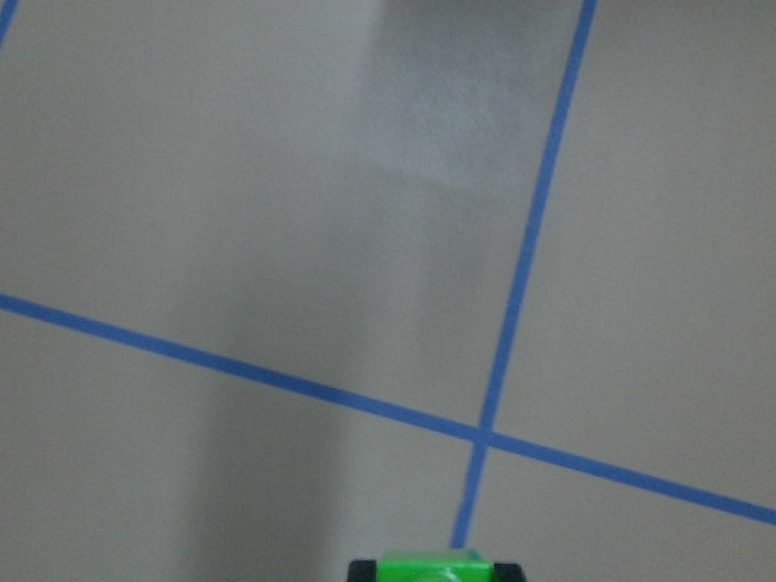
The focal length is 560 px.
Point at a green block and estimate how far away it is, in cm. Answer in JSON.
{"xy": [456, 564], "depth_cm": 15.3}
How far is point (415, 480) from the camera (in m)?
0.369
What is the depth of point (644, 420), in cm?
37.9
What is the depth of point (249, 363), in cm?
37.3
